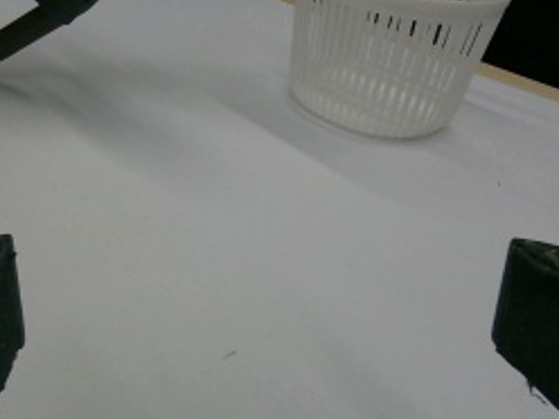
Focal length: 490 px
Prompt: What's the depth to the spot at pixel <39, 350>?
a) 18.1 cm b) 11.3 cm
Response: a

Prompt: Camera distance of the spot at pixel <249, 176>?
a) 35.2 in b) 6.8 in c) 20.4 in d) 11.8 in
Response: d

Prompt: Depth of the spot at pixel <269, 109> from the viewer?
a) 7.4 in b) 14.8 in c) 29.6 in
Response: b

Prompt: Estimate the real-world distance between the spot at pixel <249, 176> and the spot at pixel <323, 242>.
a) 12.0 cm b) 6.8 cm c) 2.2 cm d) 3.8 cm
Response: b

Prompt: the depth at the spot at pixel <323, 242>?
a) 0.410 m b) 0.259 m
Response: b

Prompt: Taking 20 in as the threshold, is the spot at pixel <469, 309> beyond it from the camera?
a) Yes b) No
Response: b

